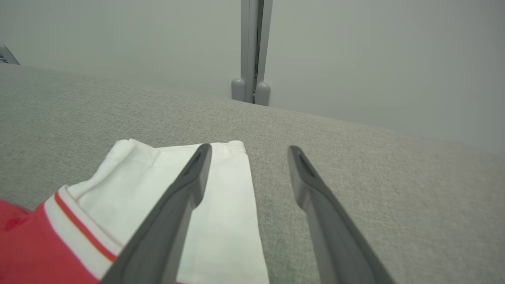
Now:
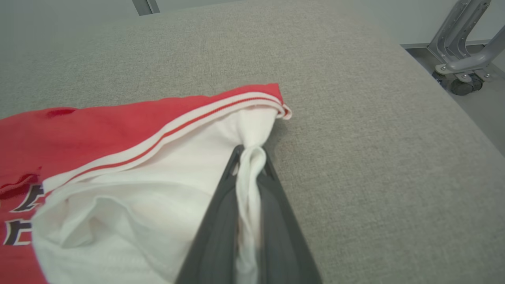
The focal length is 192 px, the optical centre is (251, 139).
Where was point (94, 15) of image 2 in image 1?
[198, 58]
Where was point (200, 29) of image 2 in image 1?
[392, 226]
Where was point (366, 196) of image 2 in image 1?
out of view
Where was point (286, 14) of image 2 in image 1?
out of view
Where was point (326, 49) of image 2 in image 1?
out of view
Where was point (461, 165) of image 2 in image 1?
out of view
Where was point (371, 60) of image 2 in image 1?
out of view
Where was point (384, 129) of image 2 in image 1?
out of view
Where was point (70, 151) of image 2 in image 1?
out of view
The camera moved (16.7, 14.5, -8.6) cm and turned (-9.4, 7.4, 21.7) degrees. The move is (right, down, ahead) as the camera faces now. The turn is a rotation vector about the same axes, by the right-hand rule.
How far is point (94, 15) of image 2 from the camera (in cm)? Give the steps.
Match in image 1: (198, 58)
Lens distortion: too large to triangulate
Estimated depth ≈ 53.0 cm
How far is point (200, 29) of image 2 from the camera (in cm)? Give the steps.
Match in image 1: (392, 226)
Lens distortion: small
Corrected for the turn = (392, 226) rotated by (9.4, -7.4, -21.7) degrees = (367, 140)
Shift in x = 367 − 200 = 167 px
Pixels from centre = 367 − 251 = 116 px
Depth = (focal length × move right − pixels from centre × move ahead) ÷ shift = (192 × 16.7 − 116 × (-8.6)) ÷ 167 = (3206.4 − (-997.6)) ÷ 167 = 4204 ÷ 167 = 25.2 cm
